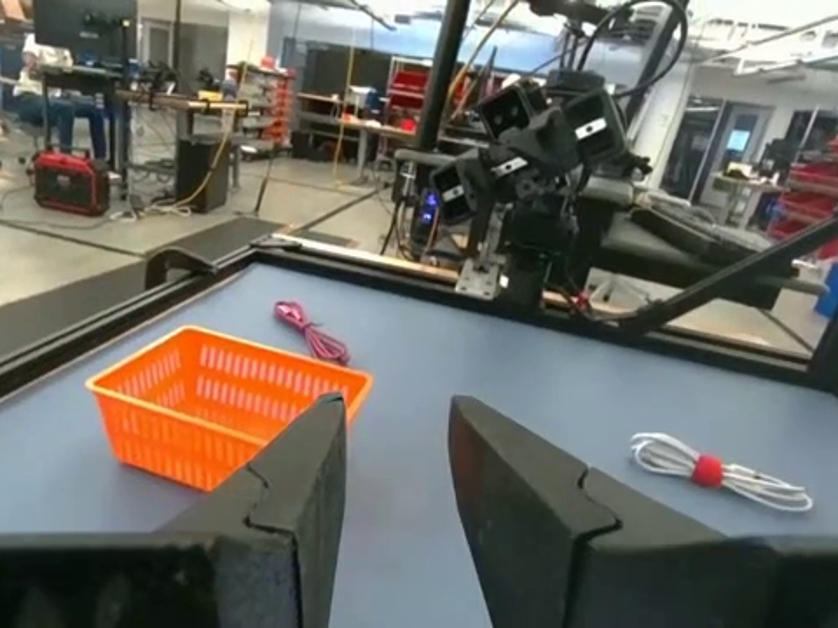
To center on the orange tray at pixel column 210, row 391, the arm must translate left.
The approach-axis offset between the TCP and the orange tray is 262 mm.
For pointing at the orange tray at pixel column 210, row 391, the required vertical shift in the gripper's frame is down.
